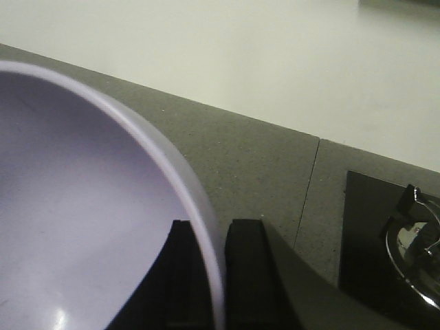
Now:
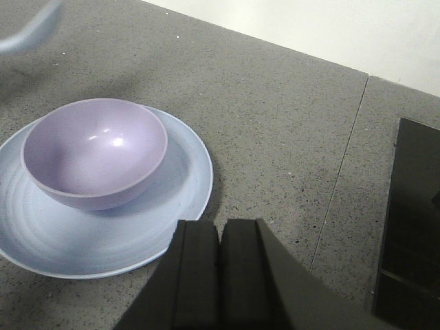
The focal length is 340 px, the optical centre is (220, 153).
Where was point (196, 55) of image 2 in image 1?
[179, 124]
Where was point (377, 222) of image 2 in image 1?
[334, 251]
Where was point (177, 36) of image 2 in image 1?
[162, 109]
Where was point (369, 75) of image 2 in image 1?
[320, 139]
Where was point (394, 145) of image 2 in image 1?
[344, 191]
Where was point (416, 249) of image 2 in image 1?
[366, 270]
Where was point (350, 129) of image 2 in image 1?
[308, 180]
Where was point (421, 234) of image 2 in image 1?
[369, 258]
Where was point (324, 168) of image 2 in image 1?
[290, 210]
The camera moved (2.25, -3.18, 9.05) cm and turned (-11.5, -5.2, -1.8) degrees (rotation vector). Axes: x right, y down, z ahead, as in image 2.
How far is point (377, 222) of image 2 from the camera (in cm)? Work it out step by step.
Match in image 1: (334, 251)
Lens distortion: small
With the camera's turn undone = (334, 251) rotated by (11.5, 5.2, 1.8) degrees = (362, 186)
Disparity in y = 186 − 222 = -36 px
Pixels from centre = 186 − 153 = 33 px
Depth = (focal length × move down − pixels from centre × move ahead) / disparity = (340 × (-3.18) − 33 × 9.05) / (-36) = (-1081.2 − 298.65) / (-36) = -1379.85 / (-36) = 38.3 cm
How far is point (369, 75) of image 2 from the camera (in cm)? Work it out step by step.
Match in image 1: (320, 139)
Lens distortion: small
With the camera's turn undone = (320, 139) rotated by (11.5, 5.2, 1.8) degrees = (360, 71)
Disparity in x = 360 − 369 = -9 px, too small to triangulate
Depth ≈ 59.3 cm
